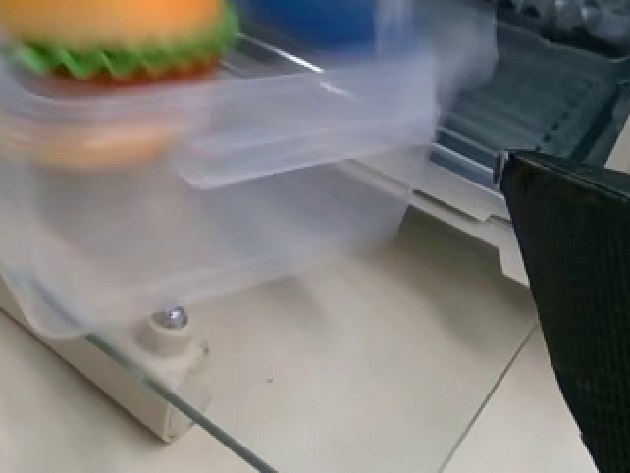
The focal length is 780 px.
Q1. Work out how much farther the point at [75, 367] lies from the camera than the point at [544, 207] does.
1: 119 mm 2: 76 mm 3: 48 mm
A1. 1

Q2. Distance, the point at [69, 358] to the point at [534, 179]?
1: 623 mm 2: 1244 mm 3: 156 mm 4: 312 mm
A2. 3

Q3. How far does the point at [444, 209] lie from the point of view of this shot?
1: 422 mm 2: 298 mm 3: 599 mm
A3. 2

Q4. Give me the depth of the point at [552, 350].
1: 95 mm 2: 207 mm 3: 450 mm
A4. 1

Q5. In the actual world, the point at [75, 367] is how far from the point at [609, 407]?
1: 164 mm 2: 106 mm 3: 44 mm 4: 68 mm
A5. 1

Q6. need distance the point at [544, 207] to the point at [552, 350]
(in millimetres) Roughly is fine.
A6. 16 mm

Q7. Which of the two, the point at [609, 407] or the point at [69, 358], is further from the camera?
1: the point at [69, 358] 2: the point at [609, 407]
A7. 1

